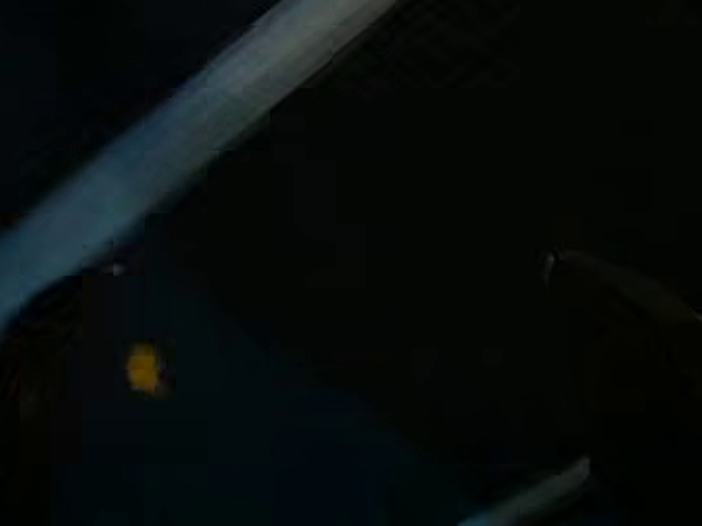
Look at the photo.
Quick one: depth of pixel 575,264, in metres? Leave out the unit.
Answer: 0.107
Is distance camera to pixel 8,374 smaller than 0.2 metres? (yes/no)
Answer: yes
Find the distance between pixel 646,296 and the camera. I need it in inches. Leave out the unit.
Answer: 3.8
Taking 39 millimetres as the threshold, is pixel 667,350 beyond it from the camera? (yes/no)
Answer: yes
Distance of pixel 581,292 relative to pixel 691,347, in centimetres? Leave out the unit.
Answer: 1.9
